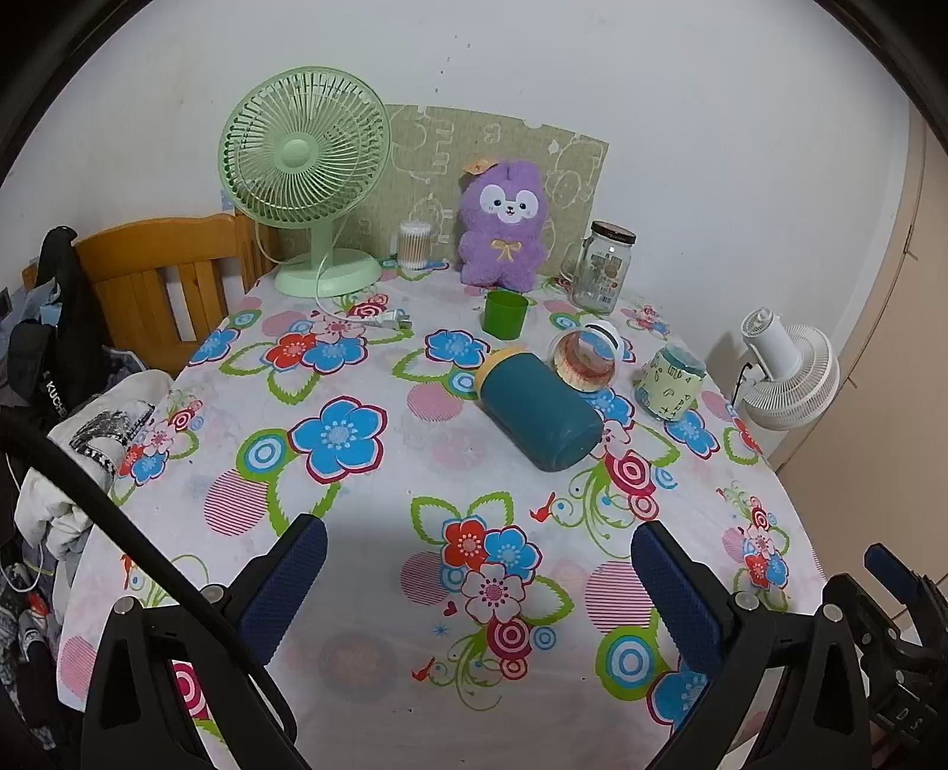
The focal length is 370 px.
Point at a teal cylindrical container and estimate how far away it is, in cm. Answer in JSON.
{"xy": [544, 415], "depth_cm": 28.3}
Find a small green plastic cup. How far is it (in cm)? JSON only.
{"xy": [505, 308], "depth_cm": 41.8}
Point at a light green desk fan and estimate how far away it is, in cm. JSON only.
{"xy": [304, 146], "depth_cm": 29.1}
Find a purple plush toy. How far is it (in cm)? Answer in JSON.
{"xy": [502, 250], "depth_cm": 51.7}
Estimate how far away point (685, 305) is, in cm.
71.8
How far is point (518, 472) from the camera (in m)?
0.29
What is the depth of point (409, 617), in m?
0.20
